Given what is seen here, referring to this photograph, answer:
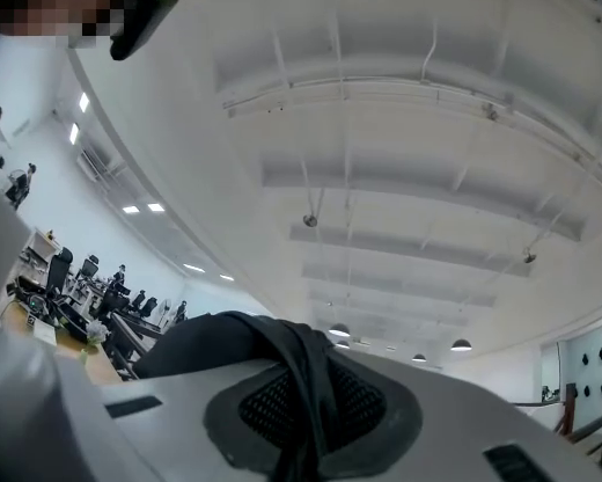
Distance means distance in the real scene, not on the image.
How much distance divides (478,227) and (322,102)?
292.6cm

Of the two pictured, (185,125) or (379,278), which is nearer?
(185,125)

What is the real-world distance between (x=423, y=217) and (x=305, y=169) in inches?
77.96

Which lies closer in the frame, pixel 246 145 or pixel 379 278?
pixel 246 145

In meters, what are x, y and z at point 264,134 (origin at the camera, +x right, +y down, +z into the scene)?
(-0.512, -1.436, 2.223)

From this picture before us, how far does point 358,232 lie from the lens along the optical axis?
10.463 feet

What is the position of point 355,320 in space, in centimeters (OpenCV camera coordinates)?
(199.1, 291.0, 582.0)

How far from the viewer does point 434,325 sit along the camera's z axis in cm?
412.4

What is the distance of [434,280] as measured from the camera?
132.42 inches

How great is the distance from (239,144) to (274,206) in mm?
1285

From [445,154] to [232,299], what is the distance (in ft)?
23.23

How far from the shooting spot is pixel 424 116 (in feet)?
4.57

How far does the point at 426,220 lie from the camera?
7.880 feet

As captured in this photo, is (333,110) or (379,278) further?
(379,278)

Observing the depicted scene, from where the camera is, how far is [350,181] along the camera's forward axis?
2.36 meters

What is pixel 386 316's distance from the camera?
490.6 centimetres

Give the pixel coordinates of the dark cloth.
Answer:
[229,340]

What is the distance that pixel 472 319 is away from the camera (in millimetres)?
3430
